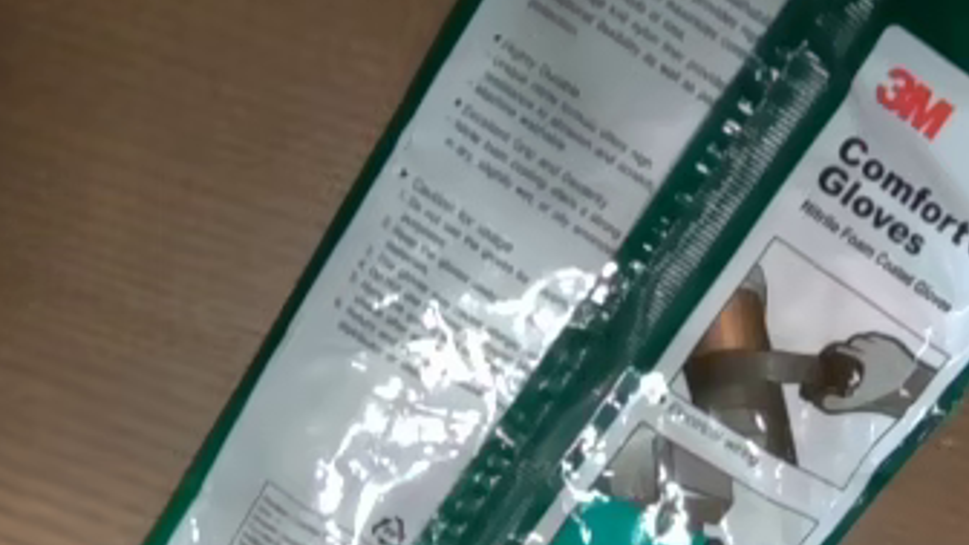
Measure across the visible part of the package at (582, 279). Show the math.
Real span: about 13.1 cm
Opposite edges: (395, 117), (855, 515)
Span in pixels = sqrt((855 - 395)^2 + (515 - 117)^2) = 608 px
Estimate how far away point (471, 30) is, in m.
0.19
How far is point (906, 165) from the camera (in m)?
0.18
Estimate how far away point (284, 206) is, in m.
0.21
